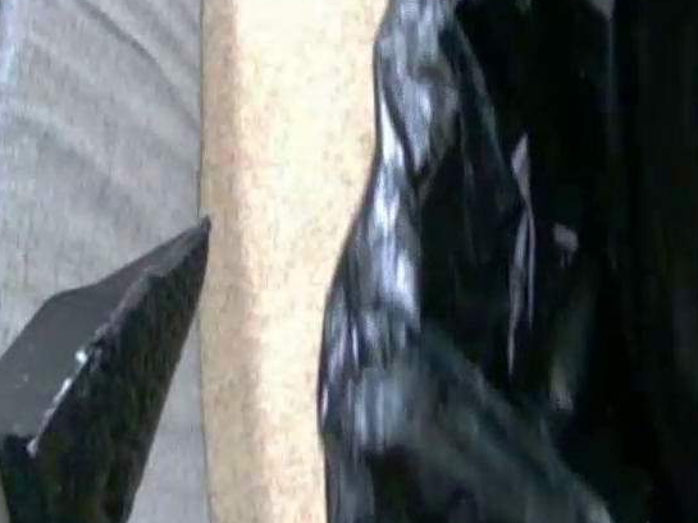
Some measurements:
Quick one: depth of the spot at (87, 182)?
The spot at (87, 182) is at a depth of 40.1 centimeters.
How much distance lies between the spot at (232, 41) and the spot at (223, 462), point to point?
A string stretched from the spot at (232, 41) to the spot at (223, 462) would measure 27.1 centimeters.
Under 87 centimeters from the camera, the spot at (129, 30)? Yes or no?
yes
